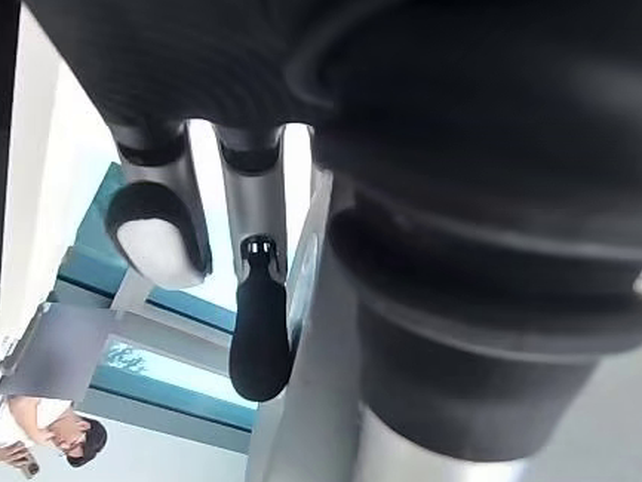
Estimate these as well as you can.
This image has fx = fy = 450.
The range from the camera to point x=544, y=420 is 7 centimetres.
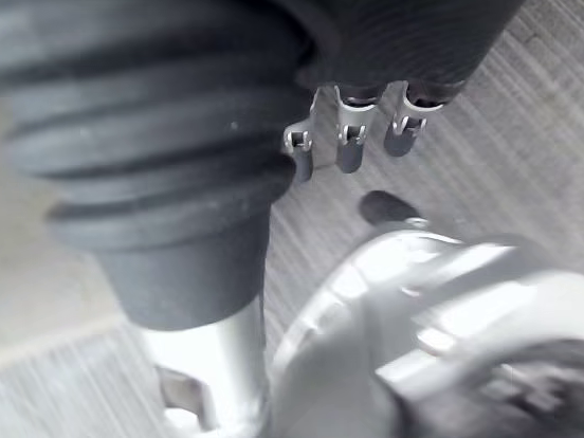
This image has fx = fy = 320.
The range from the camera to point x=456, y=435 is 10 centimetres.
